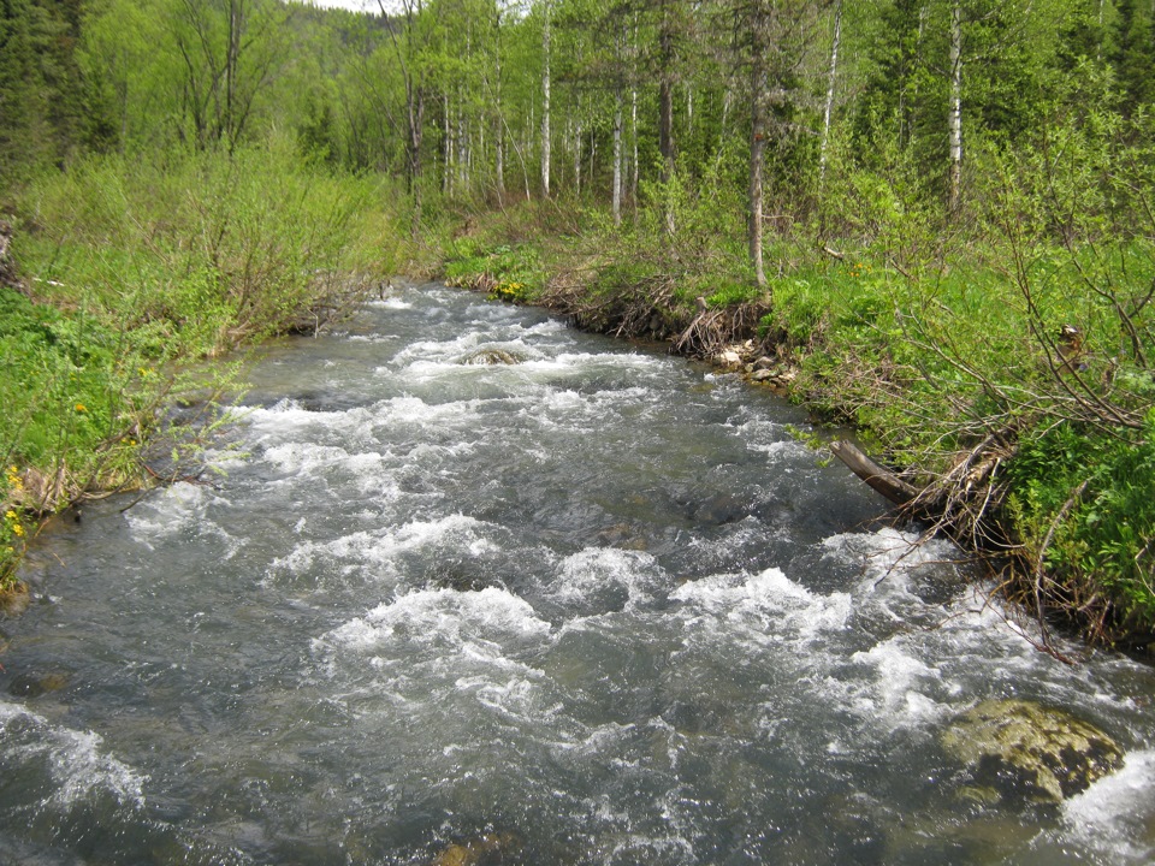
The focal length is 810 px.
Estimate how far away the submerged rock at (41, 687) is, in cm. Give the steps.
Edges: (9, 686), (67, 684)
Physical size: about 38.2 cm
Apparent size = sqrt((67 - 9)^2 + (686 - 684)^2) = 58 px
Depth = focal length * physical size / apparent size = 810 * 38.2 / 58 = 533.5 cm
